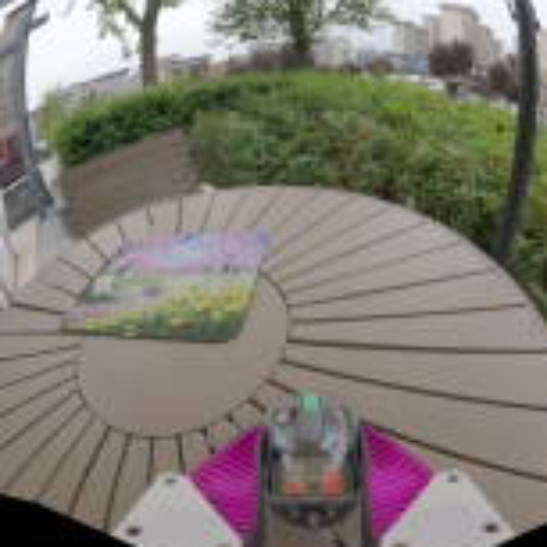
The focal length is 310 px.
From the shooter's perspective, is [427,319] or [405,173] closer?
[427,319]

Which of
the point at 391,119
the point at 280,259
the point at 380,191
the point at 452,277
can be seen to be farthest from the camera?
the point at 391,119

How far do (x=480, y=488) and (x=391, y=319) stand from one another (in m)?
0.188

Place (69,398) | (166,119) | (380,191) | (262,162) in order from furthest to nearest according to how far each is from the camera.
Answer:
(166,119) → (262,162) → (380,191) → (69,398)

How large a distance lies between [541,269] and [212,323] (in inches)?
59.90

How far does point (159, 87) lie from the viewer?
3031 millimetres

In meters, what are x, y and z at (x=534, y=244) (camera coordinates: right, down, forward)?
(1.206, -0.180, 1.087)

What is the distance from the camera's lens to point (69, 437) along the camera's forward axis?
219mm

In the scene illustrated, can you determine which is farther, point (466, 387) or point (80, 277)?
point (80, 277)

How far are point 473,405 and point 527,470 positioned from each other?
79mm

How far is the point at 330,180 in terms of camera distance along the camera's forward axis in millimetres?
2005

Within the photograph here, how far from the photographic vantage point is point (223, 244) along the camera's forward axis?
1.505 ft

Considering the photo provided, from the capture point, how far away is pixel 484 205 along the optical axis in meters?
1.180

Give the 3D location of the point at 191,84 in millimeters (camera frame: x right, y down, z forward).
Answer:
(-1094, -2377, 3267)

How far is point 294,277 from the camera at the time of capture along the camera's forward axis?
0.377 metres

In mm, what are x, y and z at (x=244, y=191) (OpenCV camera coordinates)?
(-63, -175, 649)

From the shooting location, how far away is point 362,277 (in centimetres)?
36.2

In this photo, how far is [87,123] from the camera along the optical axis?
2580 mm

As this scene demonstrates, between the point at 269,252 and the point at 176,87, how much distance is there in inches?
146.53

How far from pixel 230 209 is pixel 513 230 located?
2.395 feet

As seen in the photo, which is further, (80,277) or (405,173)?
(405,173)

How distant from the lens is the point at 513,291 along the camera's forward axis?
0.309 m

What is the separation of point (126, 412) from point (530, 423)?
1.181ft
